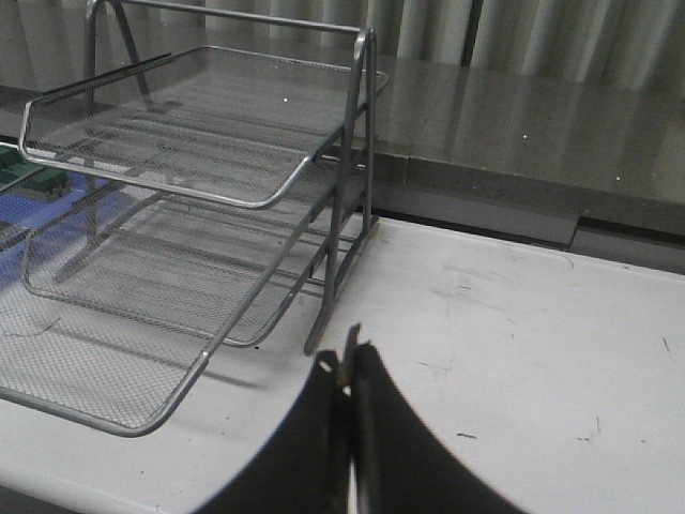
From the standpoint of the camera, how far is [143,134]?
20.05 inches

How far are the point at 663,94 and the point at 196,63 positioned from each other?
964 millimetres

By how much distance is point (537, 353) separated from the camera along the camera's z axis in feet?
1.70

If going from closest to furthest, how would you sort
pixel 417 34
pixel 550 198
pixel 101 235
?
1. pixel 101 235
2. pixel 550 198
3. pixel 417 34

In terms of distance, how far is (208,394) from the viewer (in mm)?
441

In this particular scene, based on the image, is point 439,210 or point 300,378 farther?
point 439,210

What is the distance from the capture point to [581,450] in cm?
42.2

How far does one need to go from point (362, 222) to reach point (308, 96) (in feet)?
0.56

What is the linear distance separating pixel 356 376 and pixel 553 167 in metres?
0.67

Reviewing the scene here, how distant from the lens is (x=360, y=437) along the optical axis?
0.278ft

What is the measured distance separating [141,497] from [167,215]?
0.39 m

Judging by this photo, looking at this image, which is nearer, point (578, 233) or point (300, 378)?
point (300, 378)

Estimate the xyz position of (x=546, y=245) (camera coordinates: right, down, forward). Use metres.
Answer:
(0.273, 0.001, 0.699)

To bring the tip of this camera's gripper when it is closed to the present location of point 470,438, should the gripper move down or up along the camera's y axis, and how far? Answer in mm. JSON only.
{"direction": "down", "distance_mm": 123}

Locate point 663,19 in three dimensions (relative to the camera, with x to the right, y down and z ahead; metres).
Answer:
(0.659, -0.458, 1.080)

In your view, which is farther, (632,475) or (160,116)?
(160,116)

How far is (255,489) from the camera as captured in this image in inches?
2.60

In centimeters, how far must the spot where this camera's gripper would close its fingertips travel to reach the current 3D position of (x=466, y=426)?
35.4

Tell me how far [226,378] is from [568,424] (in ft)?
0.96

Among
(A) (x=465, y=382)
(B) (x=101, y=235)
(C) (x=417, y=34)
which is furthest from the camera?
(C) (x=417, y=34)

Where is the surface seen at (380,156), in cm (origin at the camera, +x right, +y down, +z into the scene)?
(5.4, -11.6, 69.8)

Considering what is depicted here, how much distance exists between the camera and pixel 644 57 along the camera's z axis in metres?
1.13

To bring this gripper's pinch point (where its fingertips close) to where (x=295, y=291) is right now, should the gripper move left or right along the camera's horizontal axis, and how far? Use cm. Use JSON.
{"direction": "left", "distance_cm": 4.1}

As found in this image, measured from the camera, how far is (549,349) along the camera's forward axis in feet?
1.72

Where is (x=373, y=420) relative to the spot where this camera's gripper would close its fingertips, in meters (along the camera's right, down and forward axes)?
(0.002, -0.004, -0.034)

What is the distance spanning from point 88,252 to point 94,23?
0.24 meters

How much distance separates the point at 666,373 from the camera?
50.8 centimetres
